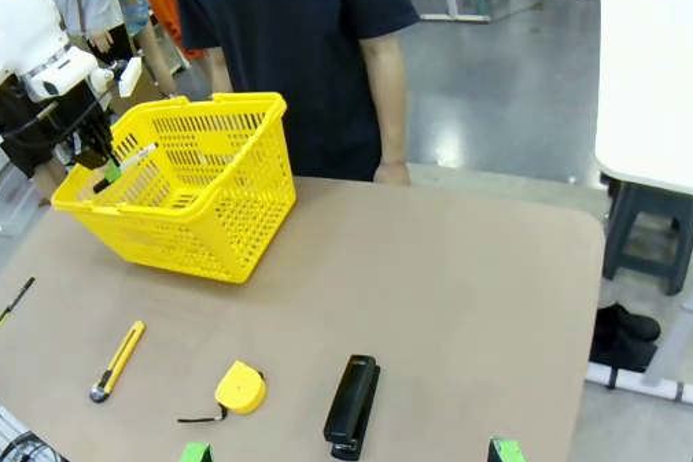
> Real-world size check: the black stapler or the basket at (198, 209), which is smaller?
the black stapler
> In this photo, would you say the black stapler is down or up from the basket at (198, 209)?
down
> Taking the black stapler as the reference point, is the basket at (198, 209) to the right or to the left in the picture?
left
